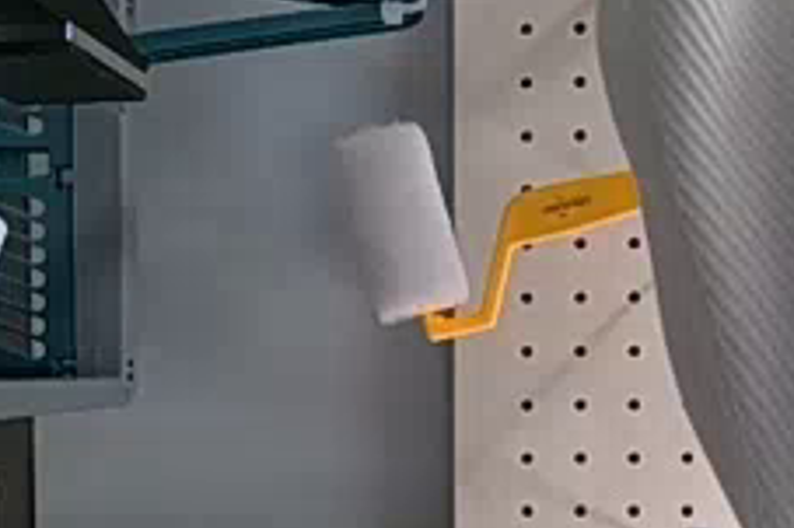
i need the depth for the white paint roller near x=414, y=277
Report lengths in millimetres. ~319 millimetres.
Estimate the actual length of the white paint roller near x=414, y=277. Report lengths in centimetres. ~8.3 centimetres.
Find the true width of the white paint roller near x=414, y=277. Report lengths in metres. ~0.040 metres.
